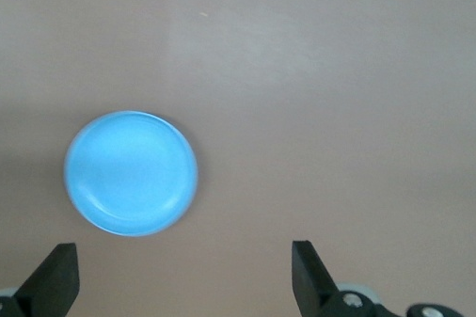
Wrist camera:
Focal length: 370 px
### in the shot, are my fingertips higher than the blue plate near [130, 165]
No.

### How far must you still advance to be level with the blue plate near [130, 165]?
~40.8 centimetres.

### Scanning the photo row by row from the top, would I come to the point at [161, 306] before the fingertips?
No.

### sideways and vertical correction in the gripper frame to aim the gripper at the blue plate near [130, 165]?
Left by 11.0 centimetres, down by 6.6 centimetres.

